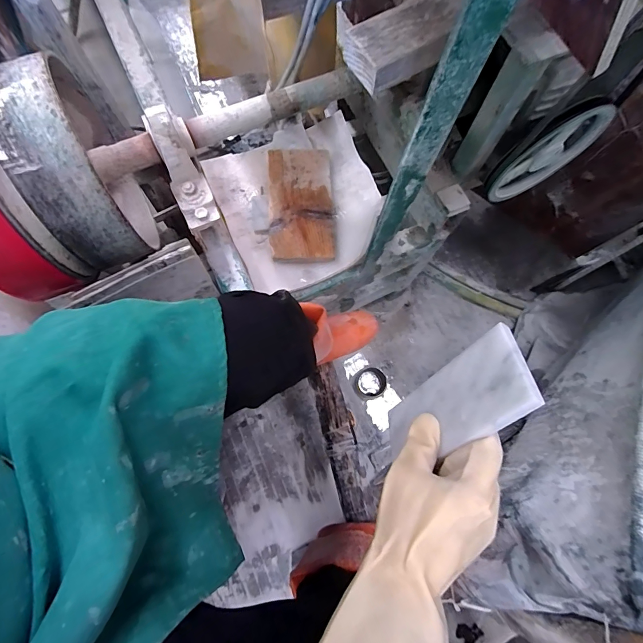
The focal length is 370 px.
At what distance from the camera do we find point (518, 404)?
248 millimetres

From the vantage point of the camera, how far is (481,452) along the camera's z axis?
0.852 feet

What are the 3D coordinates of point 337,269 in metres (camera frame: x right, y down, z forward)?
(0.031, -0.100, 0.709)

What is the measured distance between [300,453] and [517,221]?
986 mm

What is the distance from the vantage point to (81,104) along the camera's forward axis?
546 millimetres

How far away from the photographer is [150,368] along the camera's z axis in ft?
1.019

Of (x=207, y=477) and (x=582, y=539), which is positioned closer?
(x=207, y=477)

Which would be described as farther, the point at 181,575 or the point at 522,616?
the point at 522,616

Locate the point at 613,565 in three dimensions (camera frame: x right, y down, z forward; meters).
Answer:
(0.331, 0.277, 0.418)

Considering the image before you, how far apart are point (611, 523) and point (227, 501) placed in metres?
0.821

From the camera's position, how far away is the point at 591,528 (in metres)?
0.474

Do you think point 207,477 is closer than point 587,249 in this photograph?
Yes

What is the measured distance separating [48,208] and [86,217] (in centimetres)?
3.6

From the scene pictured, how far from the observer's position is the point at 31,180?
0.392m

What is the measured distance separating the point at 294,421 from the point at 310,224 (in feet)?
1.853

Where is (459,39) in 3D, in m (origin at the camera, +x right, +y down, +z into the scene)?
(0.109, -0.223, 0.291)

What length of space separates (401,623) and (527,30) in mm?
629

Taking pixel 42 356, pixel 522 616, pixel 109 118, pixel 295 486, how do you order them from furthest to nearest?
pixel 295 486
pixel 109 118
pixel 522 616
pixel 42 356

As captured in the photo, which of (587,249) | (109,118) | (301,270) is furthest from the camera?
(587,249)

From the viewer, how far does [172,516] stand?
37.5 cm

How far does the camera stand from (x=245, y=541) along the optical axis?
942mm

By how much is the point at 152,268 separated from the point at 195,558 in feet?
1.177

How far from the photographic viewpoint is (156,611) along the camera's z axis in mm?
306
